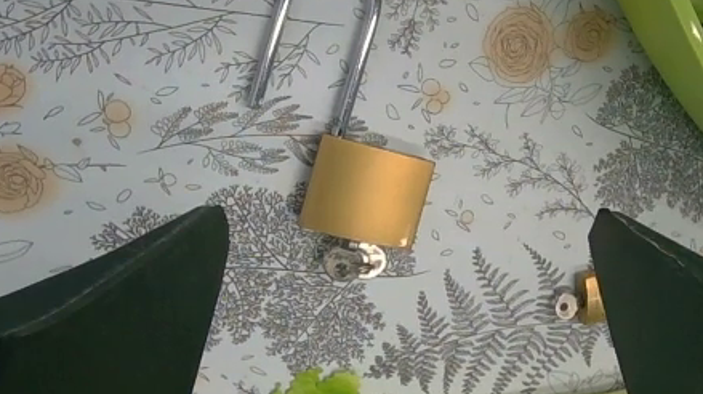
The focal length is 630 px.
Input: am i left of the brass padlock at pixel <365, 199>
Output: nope
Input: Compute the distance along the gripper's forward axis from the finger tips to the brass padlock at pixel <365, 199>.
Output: 8.5 centimetres
